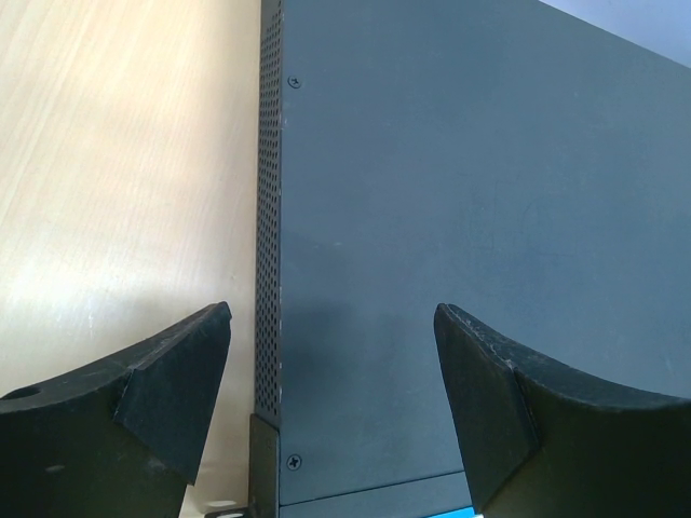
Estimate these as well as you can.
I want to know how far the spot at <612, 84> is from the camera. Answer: 0.285 meters
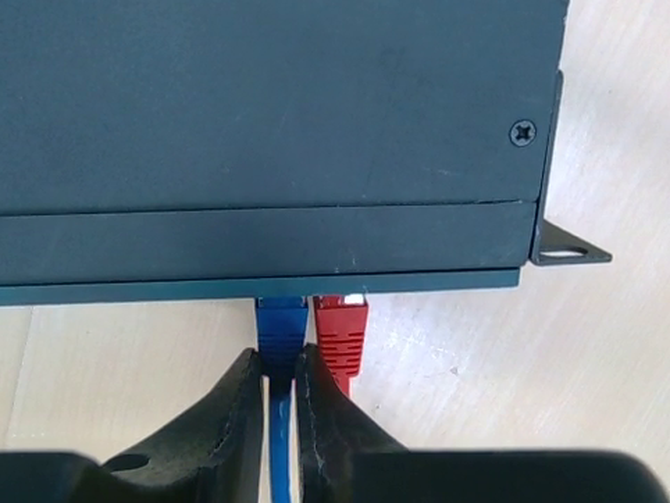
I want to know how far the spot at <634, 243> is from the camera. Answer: 0.191 meters
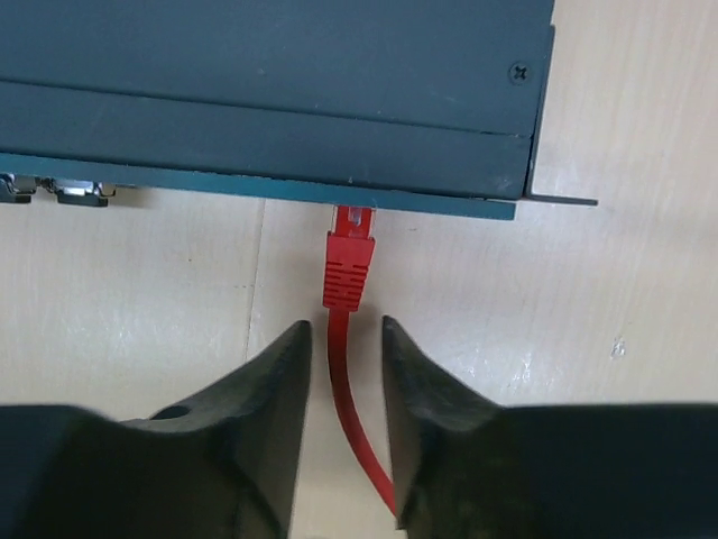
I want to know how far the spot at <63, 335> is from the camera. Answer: 0.152 meters
